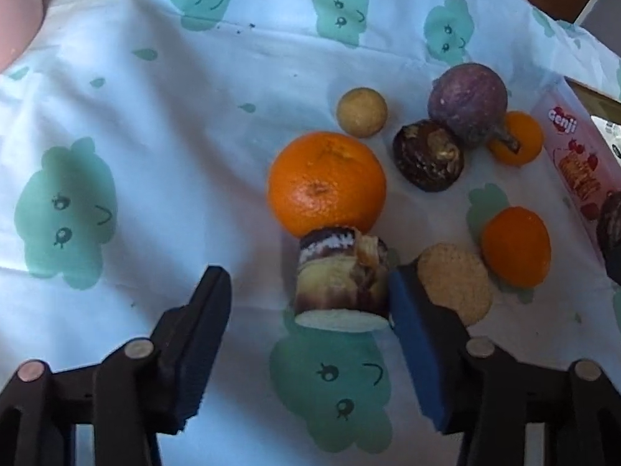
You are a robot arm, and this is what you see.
Looking through the camera, the tan ball is about 18.6 cm away.
The Euclidean distance from the purple fruit seen at (468, 103) to the tan ball seen at (363, 111) measures 5.9 cm.
The width of the tan ball is 2.8 cm.
